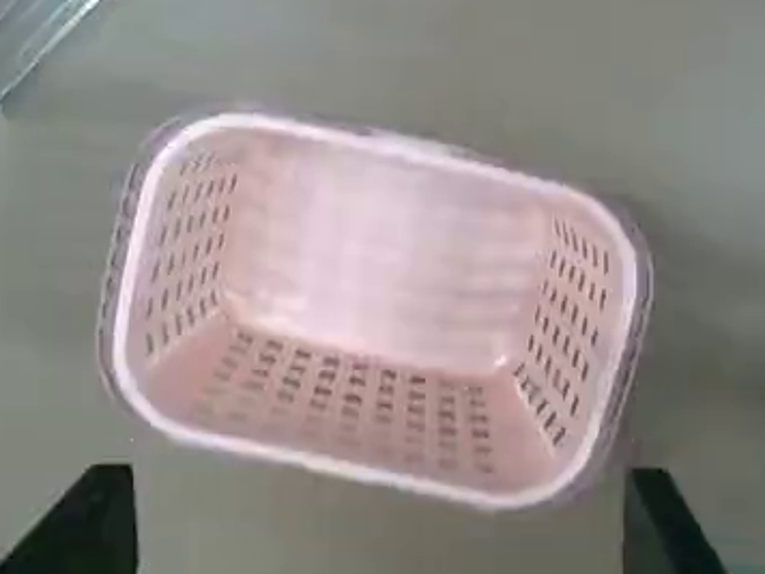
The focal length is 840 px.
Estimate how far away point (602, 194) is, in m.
0.638
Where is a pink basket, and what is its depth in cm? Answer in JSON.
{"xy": [405, 314], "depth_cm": 64.2}
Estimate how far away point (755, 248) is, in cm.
64.6
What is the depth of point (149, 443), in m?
0.657
